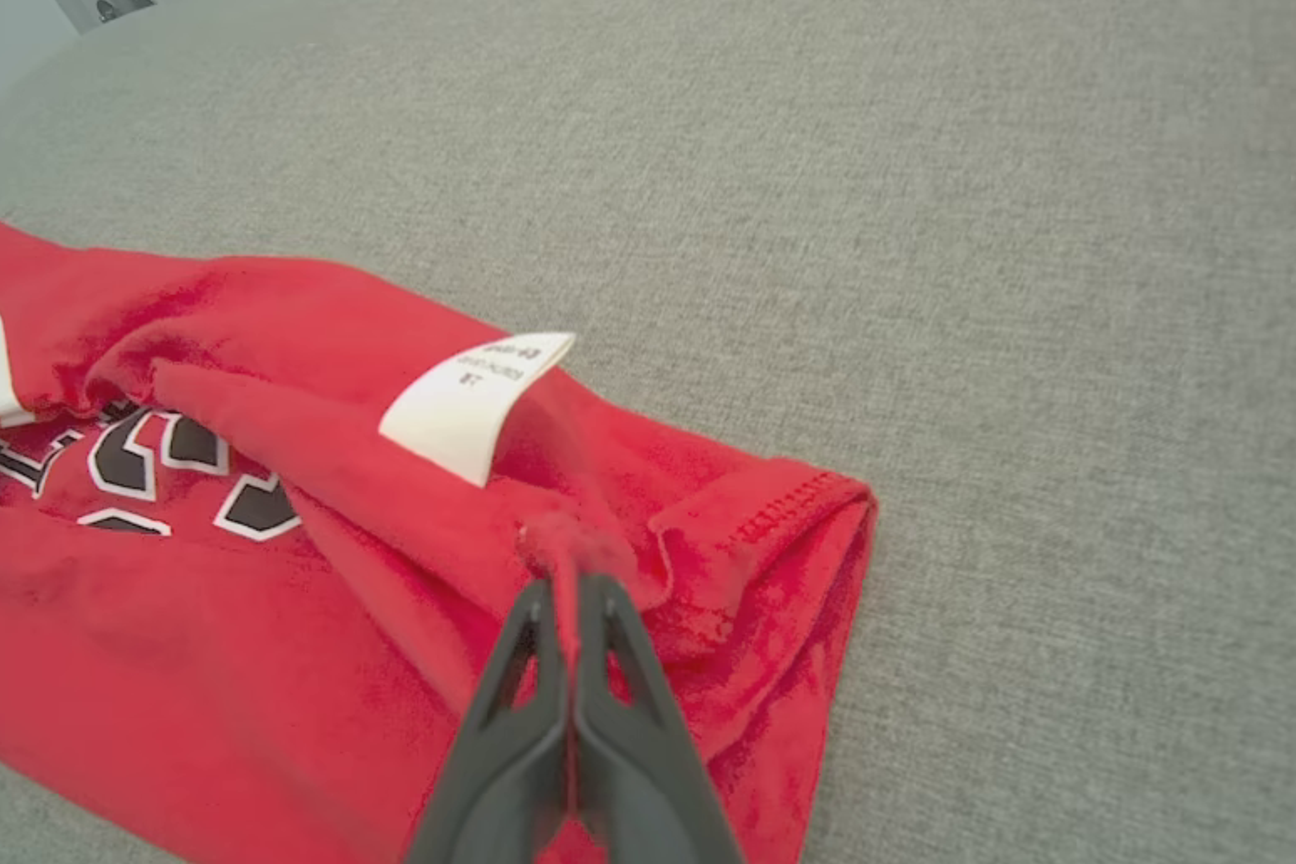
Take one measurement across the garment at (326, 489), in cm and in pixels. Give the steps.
Physical size ~ 15.1 cm
Opposite edges: (173, 851), (410, 293)
Size in the image = sqrt((410 - 173)**2 + (851 - 293)**2) = 606 px
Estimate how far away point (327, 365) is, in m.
0.208
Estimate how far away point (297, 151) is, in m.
0.337
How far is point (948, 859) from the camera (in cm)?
14.3
